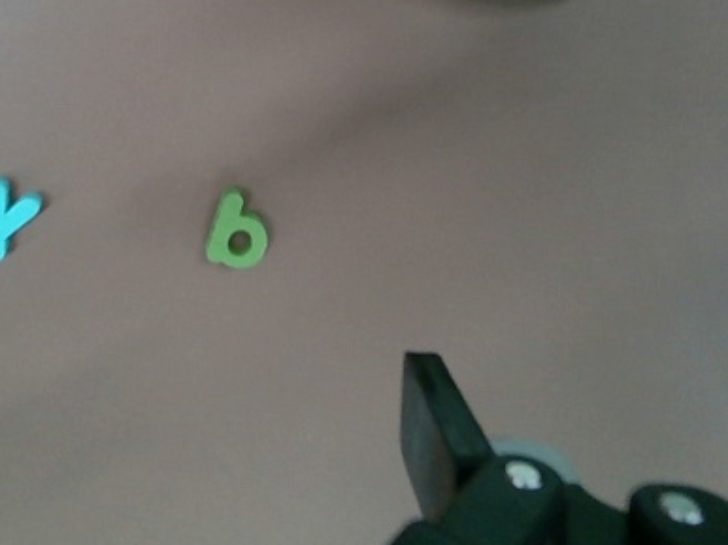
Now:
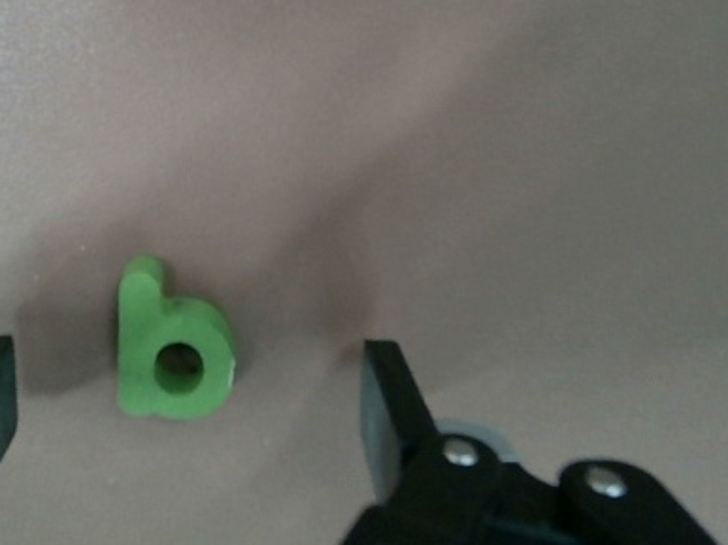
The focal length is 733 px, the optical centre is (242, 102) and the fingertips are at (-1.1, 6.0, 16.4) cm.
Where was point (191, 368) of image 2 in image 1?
[245, 243]
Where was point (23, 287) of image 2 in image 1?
[171, 187]
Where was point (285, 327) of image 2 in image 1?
[295, 231]
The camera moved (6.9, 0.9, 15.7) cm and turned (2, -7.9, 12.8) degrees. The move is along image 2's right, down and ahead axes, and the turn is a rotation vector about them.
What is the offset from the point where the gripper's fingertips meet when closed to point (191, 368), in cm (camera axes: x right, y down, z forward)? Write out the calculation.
Match in image 1: (245, 243)
Lens distortion: small
With the camera's turn undone = (245, 243) rotated by (-2, 7.9, -12.8) degrees = (381, 256)
Parallax in x = 381 - 191 = 190 px
Pixels from centre = 381 - 242 = 139 px
Depth = (focal length · move right - pixels from centre · move ahead) / parallax = (733 · 6.9 - 139 · 15.7) / 190 = (5057.7 - 2182.3) / 190 = 2875.4 / 190 = 15.1 cm
Right of the camera = (x - centre x) · depth / focal length = (191 - 242) · 15.1 / 733 = -1.1 cm
Down from the camera = (y - centre y) · depth / focal length = (368 - 102) · 15.1 / 733 = 5.5 cm
Offset = (right, down, depth) - fingertips = (-1.1, 5.5, 15.1) - (-1.1, 6.0, 16.4) = (0.0, -0.5, -1.3) cm
Is that point where the fingertips would close? yes
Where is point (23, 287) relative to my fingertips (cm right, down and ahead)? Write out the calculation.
Match in image 1: (171, 187)
Lens distortion: small
With the camera's turn undone = (171, 187) rotated by (-2, 7.9, -12.8) degrees = (295, 215)
Parallax in x = 295 - 23 = 272 px
Pixels from centre = 295 - 242 = 53 px
Depth = (focal length · move right - pixels from centre · move ahead) / parallax = (733 · 6.9 - 53 · 15.7) / 272 = (5057.7 - 832.1) / 272 = 4225.6 / 272 = 15.5 cm
Right of the camera = (x - centre x) · depth / focal length = (23 - 242) · 15.5 / 733 = -4.6 cm
Down from the camera = (y - centre y) · depth / focal length = (287 - 102) · 15.5 / 733 = 3.9 cm
Offset = (right, down, depth) - fingertips = (-4.6, 3.9, 15.5) - (-1.1, 6.0, 16.4) = (-3.5, -2.1, -0.9) cm
Is that point where the fingertips would close? no
